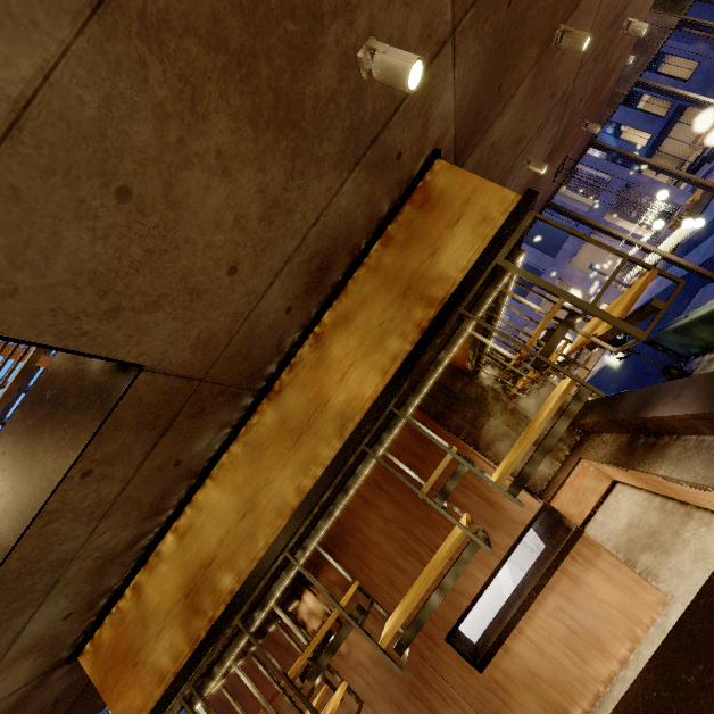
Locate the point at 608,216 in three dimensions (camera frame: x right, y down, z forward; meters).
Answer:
(22.65, -12.63, 32.83)

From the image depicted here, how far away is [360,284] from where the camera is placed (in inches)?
129

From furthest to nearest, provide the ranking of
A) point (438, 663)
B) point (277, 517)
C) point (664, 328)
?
point (664, 328)
point (438, 663)
point (277, 517)

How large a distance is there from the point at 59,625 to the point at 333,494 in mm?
2358

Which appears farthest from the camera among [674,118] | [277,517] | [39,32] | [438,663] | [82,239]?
[674,118]

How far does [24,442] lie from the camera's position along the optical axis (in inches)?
85.4

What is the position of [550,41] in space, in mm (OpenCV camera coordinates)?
(2094, -3411, 3942)

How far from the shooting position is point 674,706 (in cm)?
211

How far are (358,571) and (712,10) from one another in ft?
165

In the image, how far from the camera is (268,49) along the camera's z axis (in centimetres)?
160

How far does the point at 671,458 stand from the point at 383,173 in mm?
4936

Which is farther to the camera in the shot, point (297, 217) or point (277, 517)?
point (277, 517)

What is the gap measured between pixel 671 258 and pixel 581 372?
11098 mm

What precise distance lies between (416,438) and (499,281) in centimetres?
295

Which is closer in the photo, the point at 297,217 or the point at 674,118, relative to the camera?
the point at 297,217

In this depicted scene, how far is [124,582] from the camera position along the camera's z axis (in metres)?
3.27

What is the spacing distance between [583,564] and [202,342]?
5249mm

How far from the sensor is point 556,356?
15.9ft

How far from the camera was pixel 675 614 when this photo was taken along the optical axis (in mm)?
4142

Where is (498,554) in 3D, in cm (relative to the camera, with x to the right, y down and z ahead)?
(190, 265, 489)

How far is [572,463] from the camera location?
25.5ft

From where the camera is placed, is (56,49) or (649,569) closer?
(56,49)

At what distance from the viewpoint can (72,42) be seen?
3.65ft
